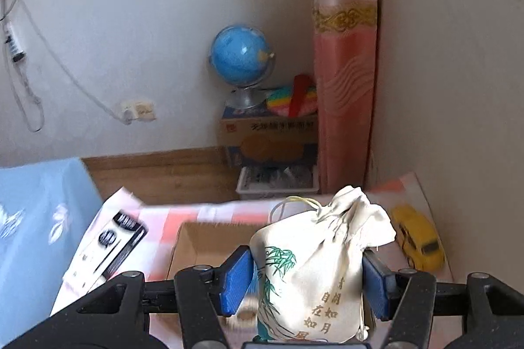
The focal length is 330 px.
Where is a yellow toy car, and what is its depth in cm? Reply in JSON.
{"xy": [416, 234], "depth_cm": 40.4}
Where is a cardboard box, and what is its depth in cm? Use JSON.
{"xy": [255, 137], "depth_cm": 109.2}
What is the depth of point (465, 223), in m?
0.36
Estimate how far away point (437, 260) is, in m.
0.39
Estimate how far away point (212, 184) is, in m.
1.34
